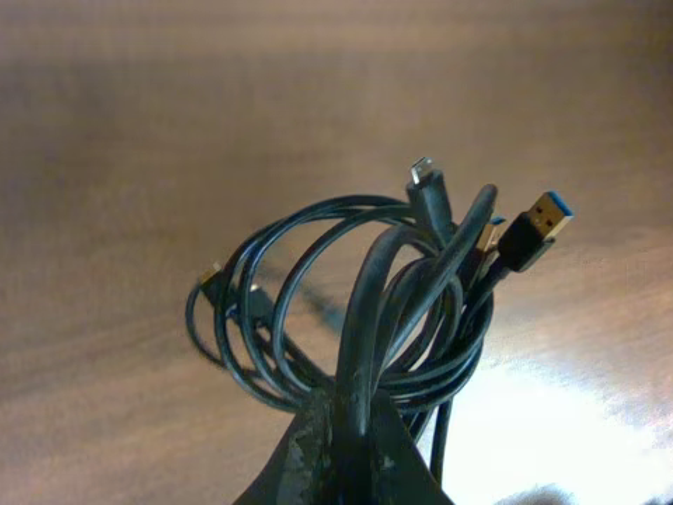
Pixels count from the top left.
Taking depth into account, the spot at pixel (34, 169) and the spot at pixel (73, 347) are 6.0 inches apart.
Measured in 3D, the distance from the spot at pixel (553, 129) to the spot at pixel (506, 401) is 13.4 inches.
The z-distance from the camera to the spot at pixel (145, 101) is 16.8 inches.
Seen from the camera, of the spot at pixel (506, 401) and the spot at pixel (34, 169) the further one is the spot at pixel (506, 401).
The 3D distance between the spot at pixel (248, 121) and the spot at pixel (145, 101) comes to 3.7 inches.
